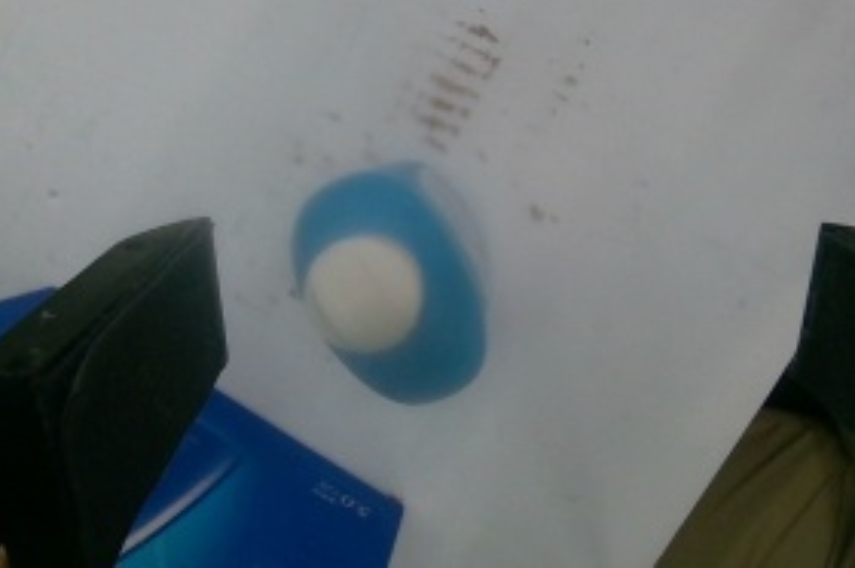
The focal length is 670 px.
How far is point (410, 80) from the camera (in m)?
0.37
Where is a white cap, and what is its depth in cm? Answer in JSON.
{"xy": [364, 285], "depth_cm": 18.1}
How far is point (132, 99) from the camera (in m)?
0.38
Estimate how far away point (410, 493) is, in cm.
38.5
